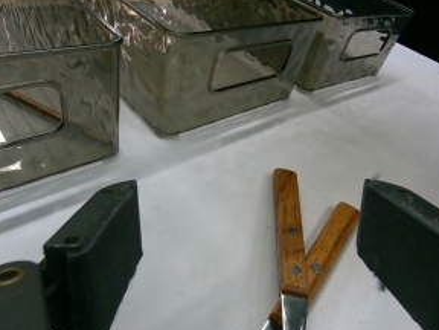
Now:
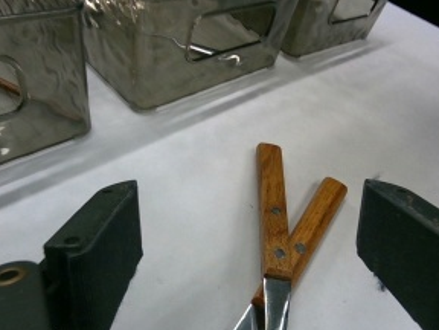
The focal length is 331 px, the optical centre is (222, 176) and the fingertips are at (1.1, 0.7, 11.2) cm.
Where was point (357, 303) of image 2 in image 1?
[372, 325]
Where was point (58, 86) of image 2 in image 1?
[91, 111]
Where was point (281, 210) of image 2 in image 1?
[297, 230]
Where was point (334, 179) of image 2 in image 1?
[347, 204]
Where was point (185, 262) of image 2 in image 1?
[204, 277]
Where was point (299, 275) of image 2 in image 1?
[315, 294]
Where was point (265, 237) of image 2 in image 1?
[282, 254]
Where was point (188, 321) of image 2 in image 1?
out of view
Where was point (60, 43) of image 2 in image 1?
[97, 73]
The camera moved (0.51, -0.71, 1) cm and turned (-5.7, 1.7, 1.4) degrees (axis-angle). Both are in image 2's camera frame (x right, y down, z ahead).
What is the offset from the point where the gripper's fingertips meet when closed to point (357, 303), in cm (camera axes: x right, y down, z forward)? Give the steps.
Same point in image 1: (372, 325)
Lens distortion: small
With the camera's turn undone = (372, 325) rotated by (5.7, -1.7, -1.4) degrees = (358, 282)
Shift in y = 282 − 303 = -21 px
Pixels from centre = 282 − 176 = 106 px
Depth = (focal length × move down − pixels from centre × move ahead) ÷ shift = (331 × (-0.71) − 106 × 1) ÷ (-21) = (-235.01 − 106) ÷ (-21) = -341.01 ÷ (-21) = 16.2 cm
Right of the camera = (x − centre x) × depth ÷ focal length = (357 − 222) × 16.2 ÷ 331 = 6.6 cm
Down from the camera = (y − centre y) × depth ÷ focal length = (303 − 176) × 16.2 ÷ 331 = 6.2 cm
From the fingertips = (right, down, depth) − fingertips = (6.6, 6.2, 16.2) − (1.1, 0.7, 11.2) = (5.5, 5.5, 5.0) cm
Would the fingertips close on that exact spot? no
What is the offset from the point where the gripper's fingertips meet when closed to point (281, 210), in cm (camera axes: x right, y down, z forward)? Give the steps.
Same point in image 1: (297, 230)
Lens distortion: small
With the camera's turn undone = (297, 230) rotated by (5.7, -1.7, -1.4) degrees = (287, 195)
Shift in y = 195 − 210 = -15 px
Pixels from centre = 195 − 176 = 19 px
Depth = (focal length × move down − pixels from centre × move ahead) ÷ shift = (331 × (-0.71) − 19 × 1) ÷ (-15) = (-235.01 − 19) ÷ (-15) = -254.01 ÷ (-15) = 16.9 cm
Right of the camera = (x − centre x) × depth ÷ focal length = (281 − 222) × 16.9 ÷ 331 = 3.0 cm
Down from the camera = (y − centre y) × depth ÷ focal length = (210 − 176) × 16.9 ÷ 331 = 1.7 cm
From the fingertips = (right, down, depth) − fingertips = (3.0, 1.7, 16.9) − (1.1, 0.7, 11.2) = (1.9, 1.0, 5.7) cm
Would the fingertips close on that exact spot? no
